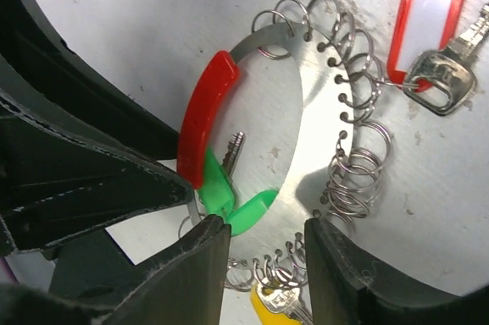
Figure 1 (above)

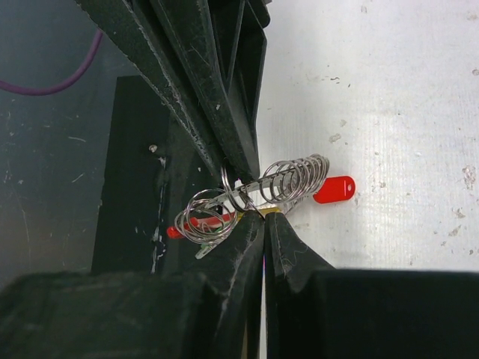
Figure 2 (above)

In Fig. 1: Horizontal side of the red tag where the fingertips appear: left
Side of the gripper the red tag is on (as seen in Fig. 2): right
